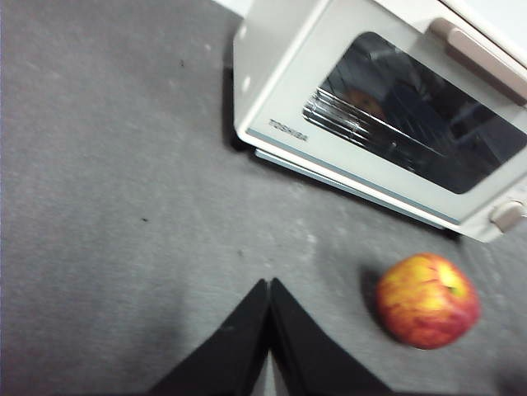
range to the apple at (x=427, y=301) from gripper tips ... 20cm.
